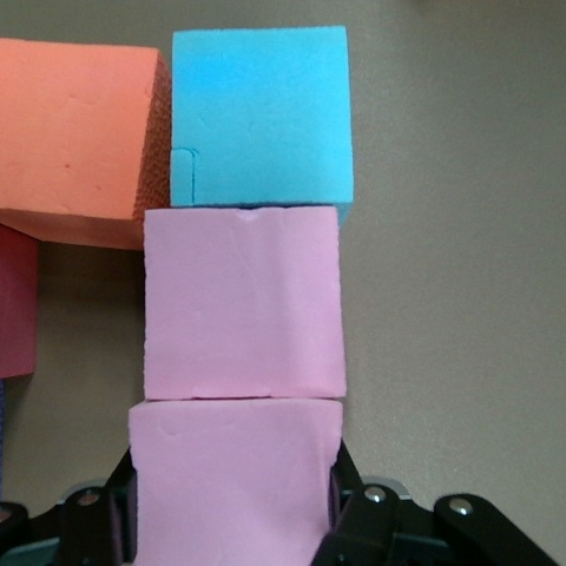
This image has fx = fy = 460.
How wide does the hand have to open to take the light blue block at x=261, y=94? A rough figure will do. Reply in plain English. From the image, the width of the light blue block at x=261, y=94 is estimated at 6 centimeters.
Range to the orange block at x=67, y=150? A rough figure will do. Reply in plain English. The orange block at x=67, y=150 sits 15 centimeters from the camera.
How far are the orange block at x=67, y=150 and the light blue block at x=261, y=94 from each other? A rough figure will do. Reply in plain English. A string stretched from the orange block at x=67, y=150 to the light blue block at x=261, y=94 would measure 7 centimeters.
